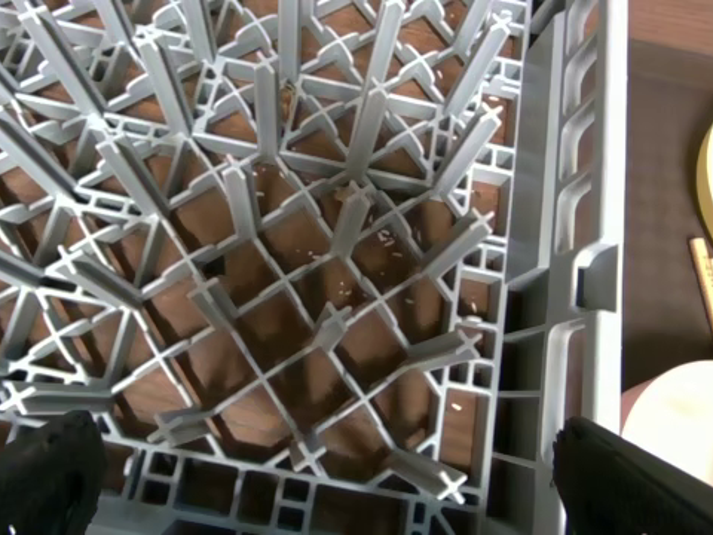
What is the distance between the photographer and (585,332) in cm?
20.4

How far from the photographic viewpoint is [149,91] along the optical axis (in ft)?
0.945

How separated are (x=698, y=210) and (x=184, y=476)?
355 mm

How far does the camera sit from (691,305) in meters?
0.310

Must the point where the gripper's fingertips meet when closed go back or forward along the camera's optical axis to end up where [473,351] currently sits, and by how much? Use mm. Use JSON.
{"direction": "forward", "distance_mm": 95}

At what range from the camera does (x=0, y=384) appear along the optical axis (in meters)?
0.228

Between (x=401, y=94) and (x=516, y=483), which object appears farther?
(x=401, y=94)

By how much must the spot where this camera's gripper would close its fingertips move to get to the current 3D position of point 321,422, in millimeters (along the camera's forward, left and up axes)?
(159, 12, -48)

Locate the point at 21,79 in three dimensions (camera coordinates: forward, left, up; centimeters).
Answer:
(27.7, 20.2, 11.3)

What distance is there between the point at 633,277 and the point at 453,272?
121 mm

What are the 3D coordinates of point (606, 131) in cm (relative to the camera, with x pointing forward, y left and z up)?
(22.0, -11.1, 6.1)

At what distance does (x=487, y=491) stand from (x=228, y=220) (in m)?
0.204

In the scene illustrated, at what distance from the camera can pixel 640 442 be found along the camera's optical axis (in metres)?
0.233

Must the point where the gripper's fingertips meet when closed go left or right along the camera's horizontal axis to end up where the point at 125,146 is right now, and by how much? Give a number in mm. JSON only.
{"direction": "left", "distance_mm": 92}

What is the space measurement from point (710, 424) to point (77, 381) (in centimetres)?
30.5

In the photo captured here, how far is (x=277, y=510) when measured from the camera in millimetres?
234

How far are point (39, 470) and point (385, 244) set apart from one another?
0.235 meters

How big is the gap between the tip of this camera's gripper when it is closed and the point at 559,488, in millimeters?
48

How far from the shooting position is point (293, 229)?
28.7 centimetres

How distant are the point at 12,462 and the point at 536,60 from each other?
333 millimetres

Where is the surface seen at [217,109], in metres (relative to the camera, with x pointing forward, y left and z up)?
(0.284, 0.083, 0.095)

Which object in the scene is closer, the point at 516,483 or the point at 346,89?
the point at 516,483

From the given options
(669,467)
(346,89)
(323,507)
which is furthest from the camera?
(346,89)

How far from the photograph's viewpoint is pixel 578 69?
26.9 cm

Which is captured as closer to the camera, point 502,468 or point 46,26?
point 46,26

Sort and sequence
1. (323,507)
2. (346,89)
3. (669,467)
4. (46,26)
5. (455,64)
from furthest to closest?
(455,64), (346,89), (323,507), (46,26), (669,467)

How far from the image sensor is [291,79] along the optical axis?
0.965 feet
